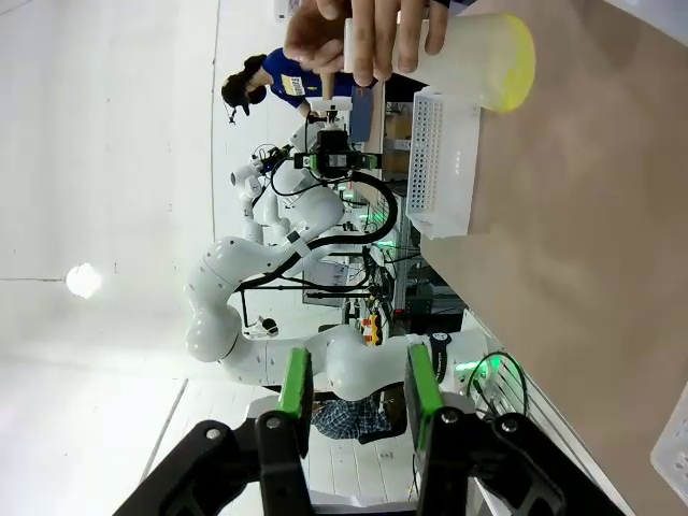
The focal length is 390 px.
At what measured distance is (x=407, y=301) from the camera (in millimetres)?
2070

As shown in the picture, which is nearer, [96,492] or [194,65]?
[96,492]

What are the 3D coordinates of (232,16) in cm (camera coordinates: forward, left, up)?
(388.1, 136.7, 299.1)

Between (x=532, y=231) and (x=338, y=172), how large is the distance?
344 mm

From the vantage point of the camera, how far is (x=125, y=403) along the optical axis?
131.63 inches

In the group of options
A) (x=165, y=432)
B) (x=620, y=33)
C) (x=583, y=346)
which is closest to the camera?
(x=620, y=33)

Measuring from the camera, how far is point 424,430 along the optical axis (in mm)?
106

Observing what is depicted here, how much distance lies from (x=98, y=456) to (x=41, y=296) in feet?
10.326

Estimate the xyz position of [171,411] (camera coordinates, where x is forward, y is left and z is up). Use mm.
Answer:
(3349, 1706, -1431)

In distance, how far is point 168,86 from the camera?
401.5 centimetres

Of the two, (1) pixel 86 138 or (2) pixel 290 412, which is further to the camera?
(1) pixel 86 138

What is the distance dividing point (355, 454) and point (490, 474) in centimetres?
336.2

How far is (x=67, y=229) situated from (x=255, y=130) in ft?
9.519

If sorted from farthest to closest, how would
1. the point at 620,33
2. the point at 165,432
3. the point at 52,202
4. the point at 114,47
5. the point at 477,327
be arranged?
the point at 52,202 → the point at 114,47 → the point at 165,432 → the point at 477,327 → the point at 620,33

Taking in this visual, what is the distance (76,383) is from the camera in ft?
11.388

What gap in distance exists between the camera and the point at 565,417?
15.56 inches

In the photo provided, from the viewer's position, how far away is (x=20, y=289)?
4.298 meters

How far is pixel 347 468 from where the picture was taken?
2.921 metres

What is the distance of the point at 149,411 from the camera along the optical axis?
3.312 meters

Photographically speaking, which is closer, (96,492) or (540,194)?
(540,194)

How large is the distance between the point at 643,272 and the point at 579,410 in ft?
0.591

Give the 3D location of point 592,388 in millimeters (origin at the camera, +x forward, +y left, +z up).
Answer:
(354, -273, -137)

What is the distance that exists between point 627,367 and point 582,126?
10.67 inches
